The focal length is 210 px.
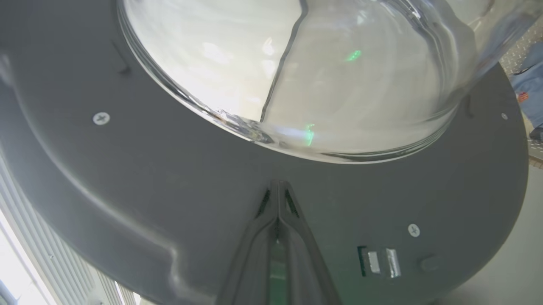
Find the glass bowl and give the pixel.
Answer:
(296, 64)

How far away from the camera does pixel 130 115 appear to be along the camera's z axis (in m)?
0.101
